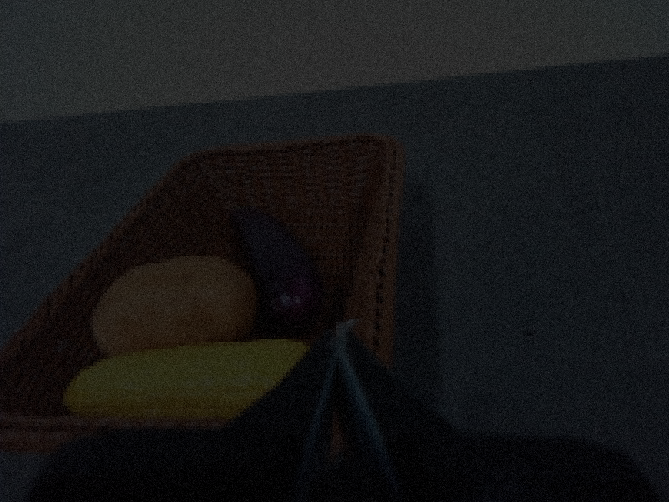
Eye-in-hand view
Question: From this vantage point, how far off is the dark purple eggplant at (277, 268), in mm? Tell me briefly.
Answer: Approximately 279 mm.

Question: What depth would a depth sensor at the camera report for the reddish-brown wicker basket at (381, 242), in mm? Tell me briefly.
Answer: 271 mm or so.

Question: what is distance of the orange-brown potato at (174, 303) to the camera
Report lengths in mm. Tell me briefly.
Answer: 245 mm from the camera.

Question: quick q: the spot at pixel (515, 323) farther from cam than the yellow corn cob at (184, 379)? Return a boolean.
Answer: True

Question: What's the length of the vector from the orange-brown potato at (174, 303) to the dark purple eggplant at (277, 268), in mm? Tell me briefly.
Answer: approx 62 mm

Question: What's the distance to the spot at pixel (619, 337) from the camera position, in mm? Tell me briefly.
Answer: Approximately 268 mm.

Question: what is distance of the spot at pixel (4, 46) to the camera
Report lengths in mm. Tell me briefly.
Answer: Approximately 737 mm.

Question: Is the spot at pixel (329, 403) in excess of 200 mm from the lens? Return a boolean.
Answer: False

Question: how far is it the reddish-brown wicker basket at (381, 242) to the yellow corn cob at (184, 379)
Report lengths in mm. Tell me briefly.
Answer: Somewhere around 126 mm.

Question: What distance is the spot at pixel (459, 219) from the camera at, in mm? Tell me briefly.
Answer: Looks like 388 mm.

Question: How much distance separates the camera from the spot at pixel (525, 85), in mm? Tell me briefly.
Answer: 619 mm from the camera.

